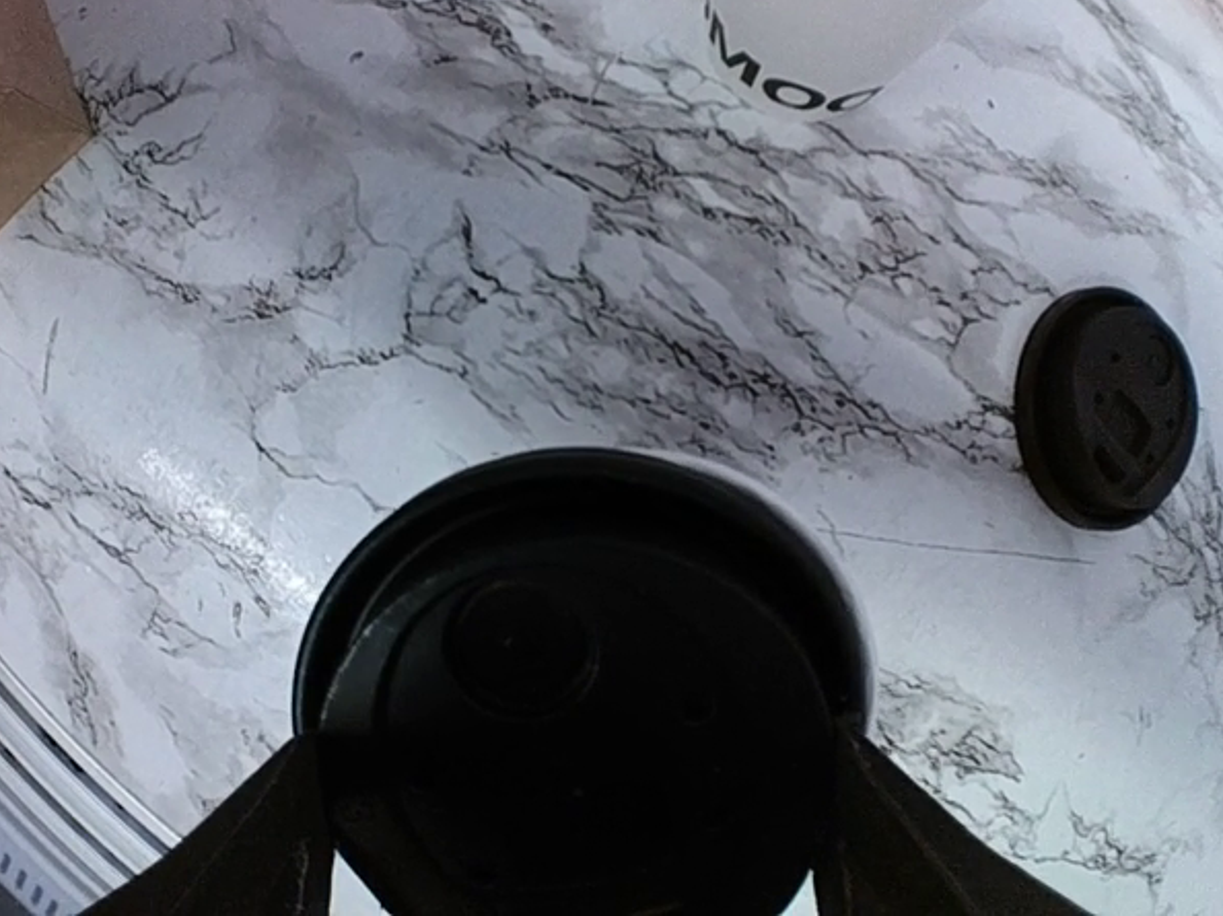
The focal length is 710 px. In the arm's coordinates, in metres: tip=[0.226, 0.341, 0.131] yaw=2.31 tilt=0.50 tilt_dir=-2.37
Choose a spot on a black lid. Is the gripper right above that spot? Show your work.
Black lid: pixel (1106, 385)
Where the gripper would land: (573, 776)
Error right in the picture ≈ 0.181 m
Error up in the picture ≈ 0.064 m
Picture right, in the arm's axes = (cos(yaw), sin(yaw)) = (cos(2.31), sin(2.31)) = (-0.674, 0.739)
Picture up, in the arm's axes = (-sin(yaw), cos(yaw)) = (-0.739, -0.674)
Move = error right × picture right + error up × picture up = 0.181 × (-0.674, 0.739) + 0.064 × (-0.739, -0.674) = (-0.169, 0.091) m
New position = tip + move = (0.226, 0.341) + (-0.169, 0.091) = (0.057, 0.432) m
Distance to move = √((-0.169)² + 0.091²) = 0.192 m
Lined up (within 0.02 m)? 0.192 ≥ 0.02, so no
